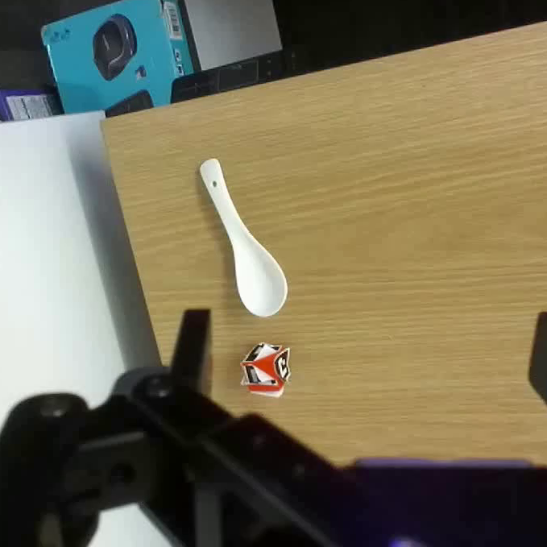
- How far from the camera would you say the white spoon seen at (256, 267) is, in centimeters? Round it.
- ~52 centimeters
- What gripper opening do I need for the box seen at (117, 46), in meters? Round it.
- ~0.11 meters
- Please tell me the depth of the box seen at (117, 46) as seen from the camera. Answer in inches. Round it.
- ~27 inches
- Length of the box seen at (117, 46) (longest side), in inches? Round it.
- ~7 inches
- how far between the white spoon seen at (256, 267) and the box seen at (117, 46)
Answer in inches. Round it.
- ~14 inches
